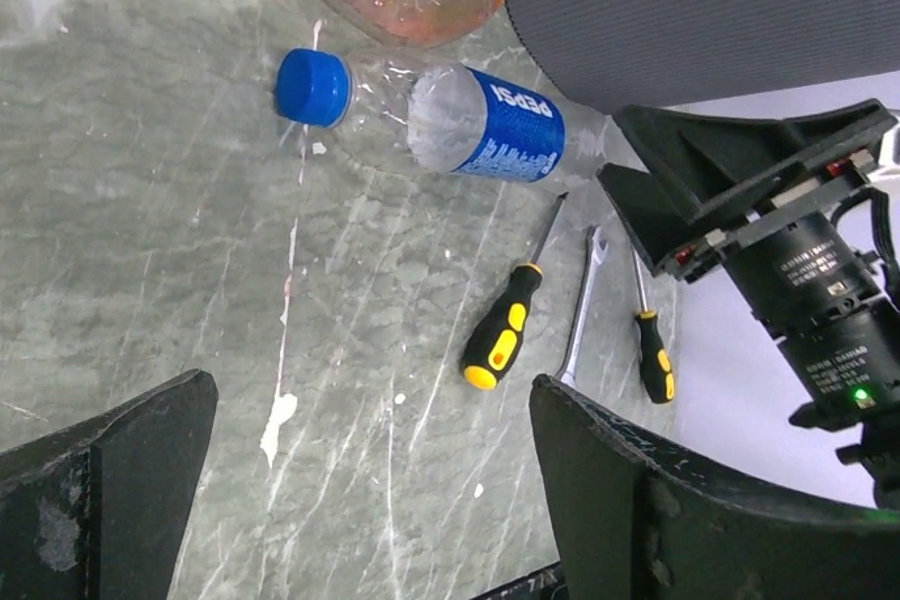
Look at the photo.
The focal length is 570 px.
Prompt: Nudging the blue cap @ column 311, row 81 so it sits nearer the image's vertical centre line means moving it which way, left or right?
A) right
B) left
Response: A

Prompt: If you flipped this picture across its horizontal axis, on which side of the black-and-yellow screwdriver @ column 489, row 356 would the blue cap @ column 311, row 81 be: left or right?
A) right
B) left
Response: B

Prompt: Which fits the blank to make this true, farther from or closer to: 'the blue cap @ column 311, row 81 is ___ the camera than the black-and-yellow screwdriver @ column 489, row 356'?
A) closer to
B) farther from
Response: A

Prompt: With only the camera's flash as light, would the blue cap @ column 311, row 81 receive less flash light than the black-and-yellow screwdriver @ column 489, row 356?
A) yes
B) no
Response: B

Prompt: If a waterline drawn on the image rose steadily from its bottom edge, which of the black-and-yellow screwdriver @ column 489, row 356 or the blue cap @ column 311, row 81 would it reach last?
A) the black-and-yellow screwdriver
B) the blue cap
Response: B

